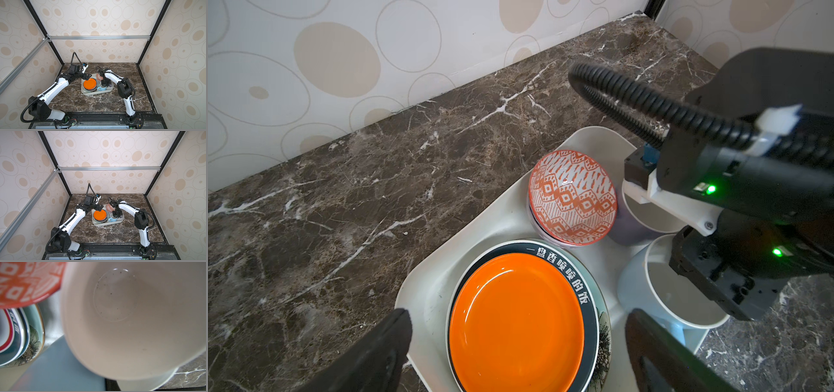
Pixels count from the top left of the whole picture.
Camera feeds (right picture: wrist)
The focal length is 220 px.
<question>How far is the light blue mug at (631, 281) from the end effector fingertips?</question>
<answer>roughly 20.5 centimeters</answer>
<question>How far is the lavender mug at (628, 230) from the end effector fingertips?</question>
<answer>roughly 23.3 centimeters</answer>
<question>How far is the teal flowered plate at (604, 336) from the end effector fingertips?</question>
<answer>roughly 23.4 centimeters</answer>
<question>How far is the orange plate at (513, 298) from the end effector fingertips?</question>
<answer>roughly 18.3 centimeters</answer>
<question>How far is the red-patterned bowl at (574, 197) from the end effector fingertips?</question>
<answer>roughly 24.7 centimeters</answer>
